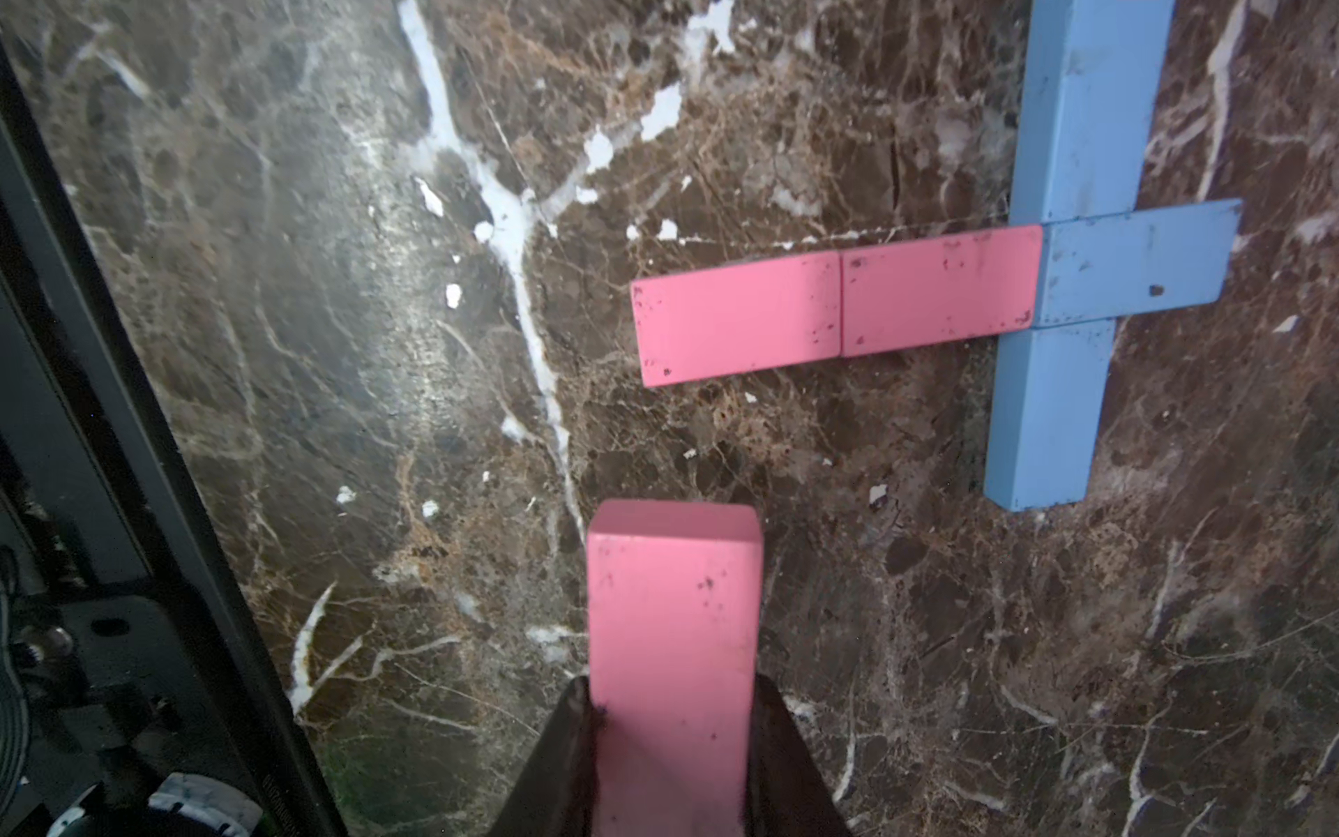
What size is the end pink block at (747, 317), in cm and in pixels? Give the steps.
Real size ≈ 6.0 cm
Opposite edges: (637, 334), (840, 303)
Apparent size = √((840 − 637)² + (334 − 303)²) = 205 px
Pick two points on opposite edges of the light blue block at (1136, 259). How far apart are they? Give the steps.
Real size ≈ 2.9 cm
Opposite edges: (1130, 213), (1144, 311)
Apparent size = √((1144 − 1130)² + (311 − 213)²) = 99 px
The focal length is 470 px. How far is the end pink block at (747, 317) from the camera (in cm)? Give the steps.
Distance from the camera = focal length × real size ÷ apparent size = 470 × 6.0 ÷ 205 = 13.8 cm
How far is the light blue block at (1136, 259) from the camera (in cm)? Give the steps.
Distance from the camera = focal length × real size ÷ apparent size = 470 × 2.9 ÷ 99 = 13.8 cm
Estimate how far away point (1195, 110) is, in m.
0.144
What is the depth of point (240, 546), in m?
0.155
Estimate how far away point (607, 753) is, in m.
0.086
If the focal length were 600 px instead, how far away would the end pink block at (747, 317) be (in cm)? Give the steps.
Distance from the camera = focal length × real size ÷ apparent size = 600 × 6.0 ÷ 205 = 17.6 cm
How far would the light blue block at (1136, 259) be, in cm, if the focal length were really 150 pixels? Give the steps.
Distance from the camera = focal length × real size ÷ apparent size = 150 × 2.9 ÷ 99 = 4.4 cm
